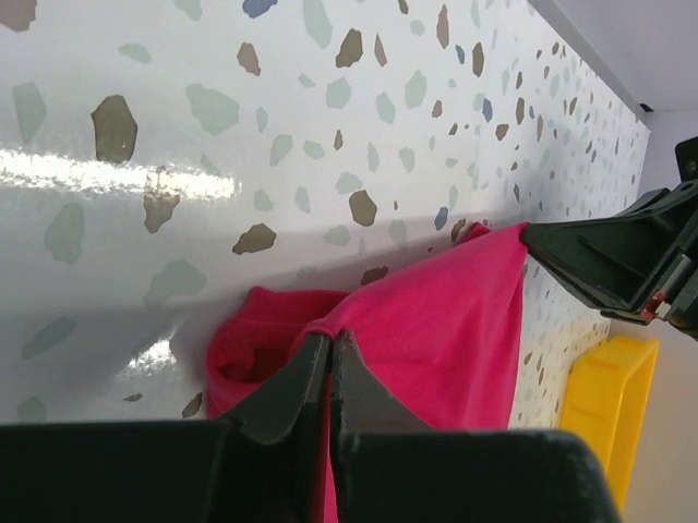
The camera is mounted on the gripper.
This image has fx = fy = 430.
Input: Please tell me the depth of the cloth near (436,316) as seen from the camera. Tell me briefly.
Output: The cloth near (436,316) appears at a camera distance of 8.3 in.
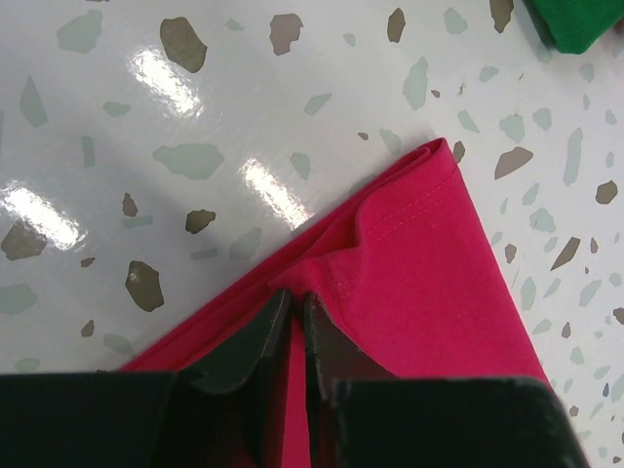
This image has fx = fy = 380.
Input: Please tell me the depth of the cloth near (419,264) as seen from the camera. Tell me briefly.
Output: The cloth near (419,264) appears at a camera distance of 7.2 in.
